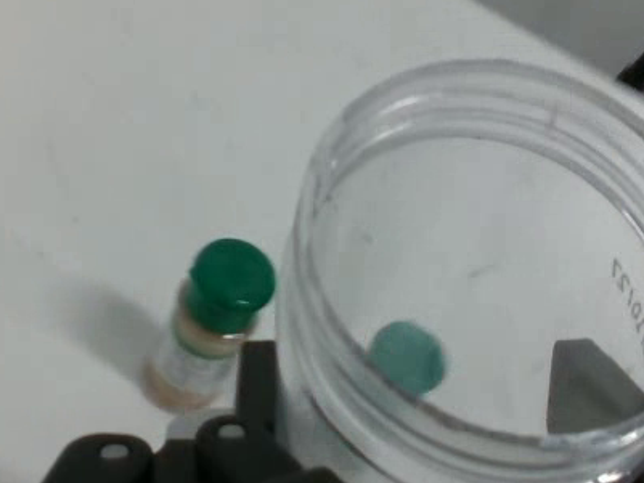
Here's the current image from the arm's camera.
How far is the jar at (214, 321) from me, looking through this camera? 40.4cm
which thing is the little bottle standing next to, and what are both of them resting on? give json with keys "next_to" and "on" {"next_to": "clear jar", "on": "white surface"}
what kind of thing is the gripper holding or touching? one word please jar
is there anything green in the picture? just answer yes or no yes
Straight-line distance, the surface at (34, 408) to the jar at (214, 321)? 10.5cm
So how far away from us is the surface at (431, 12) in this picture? 73.7cm
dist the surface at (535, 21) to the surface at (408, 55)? 46.6cm
